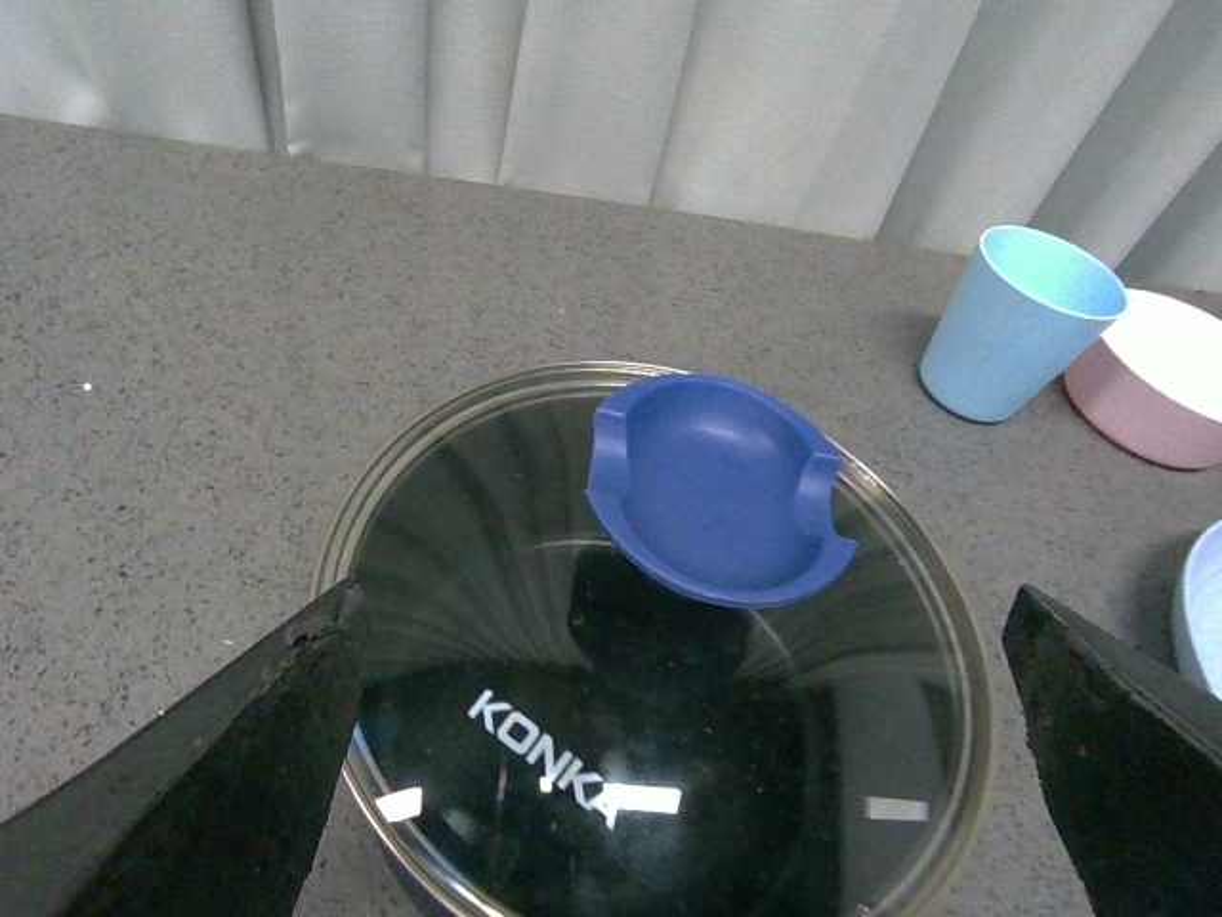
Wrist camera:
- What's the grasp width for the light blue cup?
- 65 mm.
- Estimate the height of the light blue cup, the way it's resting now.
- 82 mm.
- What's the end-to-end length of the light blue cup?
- 100 mm.
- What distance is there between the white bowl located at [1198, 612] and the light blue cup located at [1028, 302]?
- 154 mm.
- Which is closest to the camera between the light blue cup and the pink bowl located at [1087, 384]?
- The light blue cup.
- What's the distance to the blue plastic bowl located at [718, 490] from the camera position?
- 167 mm.
